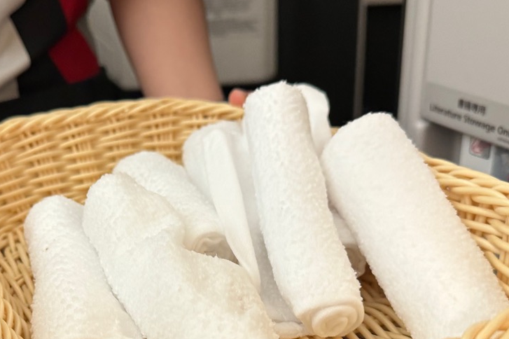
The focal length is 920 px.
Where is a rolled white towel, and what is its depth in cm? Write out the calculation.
Location: (299, 213)
Edges: (263, 87), (332, 335)
Span in the image = sqrt((332 - 263)^2 + (335 - 87)^2) = 257 px
Real span: about 13.6 cm
Distance = focal length * real span / span in the image = 920 * 13.6 / 257 = 48.7 cm
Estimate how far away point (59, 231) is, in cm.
52.4
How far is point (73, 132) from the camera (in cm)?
63.2
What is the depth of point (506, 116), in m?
0.534
